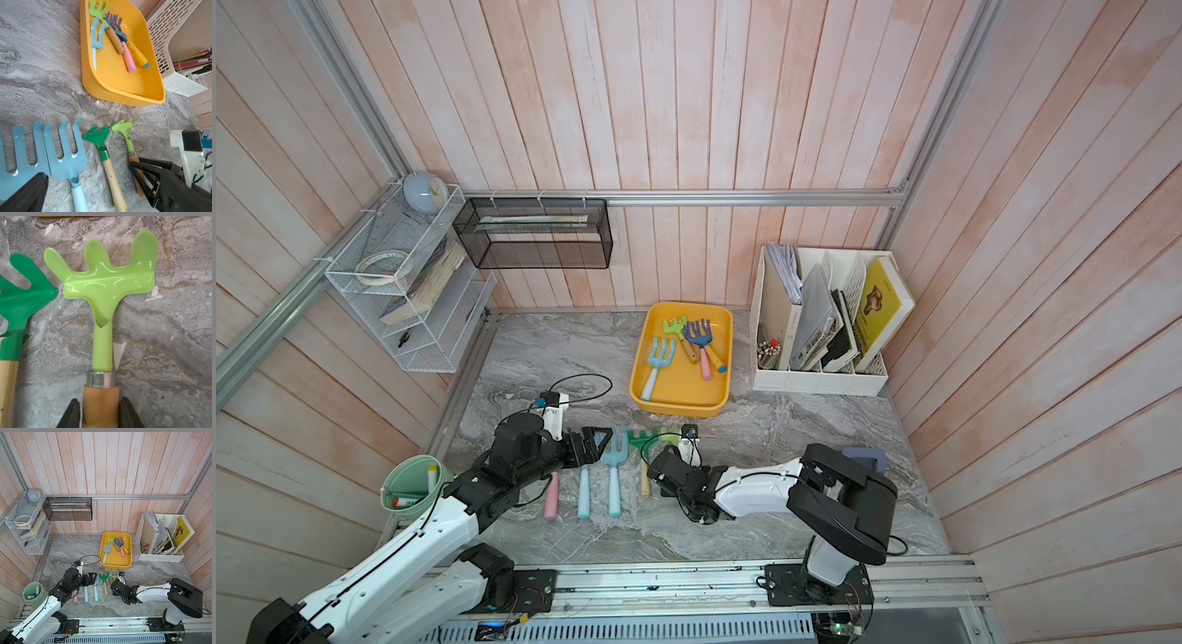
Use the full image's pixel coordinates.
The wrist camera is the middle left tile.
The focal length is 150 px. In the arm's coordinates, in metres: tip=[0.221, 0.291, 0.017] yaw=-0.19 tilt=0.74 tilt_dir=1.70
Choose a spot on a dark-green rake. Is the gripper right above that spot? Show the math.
Dark-green rake: at (14, 297)
Going straight down, the gripper lands at: (101, 406)
Gap right in the picture ≈ -0.083 m
Gap up in the picture ≈ 0.080 m
Picture right, in the arm's axes = (cos(yaw), sin(yaw)) = (cos(-0.19), sin(-0.19)) = (0.982, -0.189)
Picture up, in the arm's axes = (-sin(yaw), cos(yaw)) = (0.189, 0.982)
Move = gap right × picture right + gap up × picture up = -0.083 × (0.982, -0.189) + 0.080 × (0.189, 0.982) = (-0.066, 0.094) m
Goal = tip + move = (0.221, 0.291) + (-0.066, 0.094) = (0.155, 0.385) m
Distance to move = √((-0.066)² + 0.094²) = 0.115 m
Lined up (within 0.02 m)? 0.115 ≥ 0.02, so no
